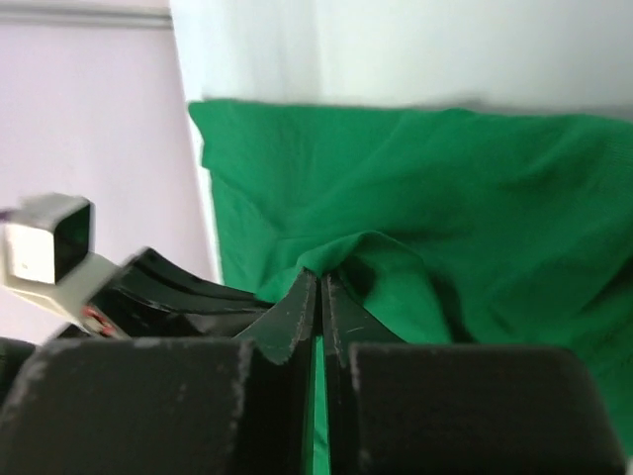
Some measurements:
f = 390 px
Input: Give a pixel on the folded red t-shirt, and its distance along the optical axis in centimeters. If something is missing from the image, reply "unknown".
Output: unknown
